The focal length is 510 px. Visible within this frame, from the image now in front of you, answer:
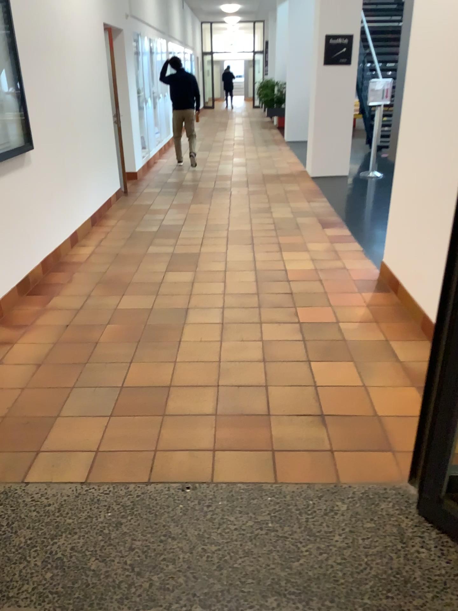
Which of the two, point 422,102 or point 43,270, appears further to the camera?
point 43,270

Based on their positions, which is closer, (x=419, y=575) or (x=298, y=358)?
(x=419, y=575)

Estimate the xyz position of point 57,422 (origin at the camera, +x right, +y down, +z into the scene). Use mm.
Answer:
(-795, 575, 2355)

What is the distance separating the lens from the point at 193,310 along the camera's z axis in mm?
3484

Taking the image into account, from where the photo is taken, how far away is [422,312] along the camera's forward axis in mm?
3145

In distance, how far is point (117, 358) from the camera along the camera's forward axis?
9.53 ft

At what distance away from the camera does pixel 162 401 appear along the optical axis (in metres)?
2.49

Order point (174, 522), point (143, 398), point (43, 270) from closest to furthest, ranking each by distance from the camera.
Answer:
point (174, 522) < point (143, 398) < point (43, 270)

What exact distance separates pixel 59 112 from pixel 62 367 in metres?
2.73

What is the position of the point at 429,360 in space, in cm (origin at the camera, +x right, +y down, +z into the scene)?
(71, 22, 178)

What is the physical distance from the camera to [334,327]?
3.23 metres

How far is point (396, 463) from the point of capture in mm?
2078

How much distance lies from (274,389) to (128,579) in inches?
47.2

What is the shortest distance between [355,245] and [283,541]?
3.46m

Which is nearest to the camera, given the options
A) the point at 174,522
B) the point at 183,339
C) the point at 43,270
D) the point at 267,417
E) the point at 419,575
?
the point at 419,575

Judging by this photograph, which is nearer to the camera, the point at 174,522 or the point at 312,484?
the point at 174,522

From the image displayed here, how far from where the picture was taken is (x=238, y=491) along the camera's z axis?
1.96 metres

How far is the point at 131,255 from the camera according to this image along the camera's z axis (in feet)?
15.1

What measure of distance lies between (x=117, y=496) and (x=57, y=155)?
3.43m

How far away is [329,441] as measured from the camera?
2.20 m

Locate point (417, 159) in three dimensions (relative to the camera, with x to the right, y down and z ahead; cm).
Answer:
(122, -89, 325)

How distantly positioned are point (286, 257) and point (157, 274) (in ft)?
3.75

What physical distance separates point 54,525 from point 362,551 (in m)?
1.08
